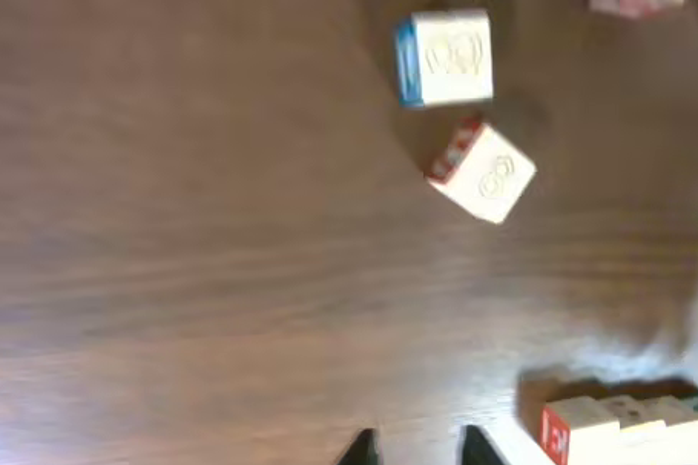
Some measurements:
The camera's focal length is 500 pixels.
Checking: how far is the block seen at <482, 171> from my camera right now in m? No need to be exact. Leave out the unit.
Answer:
0.21
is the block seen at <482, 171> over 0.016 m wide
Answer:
Yes
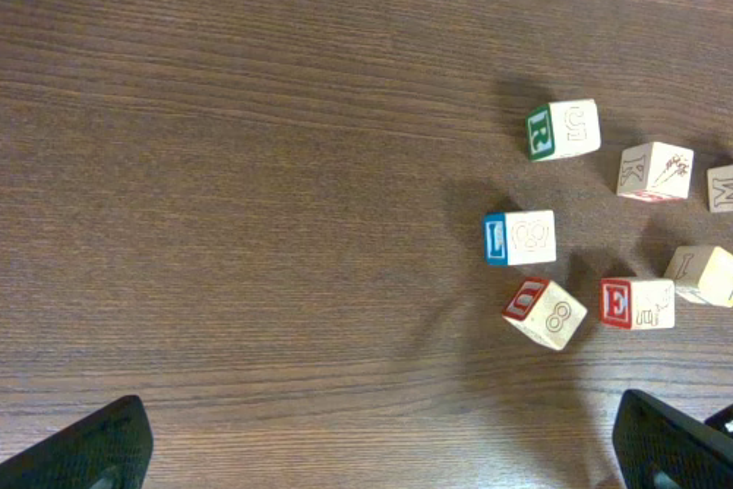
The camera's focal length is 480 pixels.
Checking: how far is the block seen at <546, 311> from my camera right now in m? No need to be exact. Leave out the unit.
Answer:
0.27
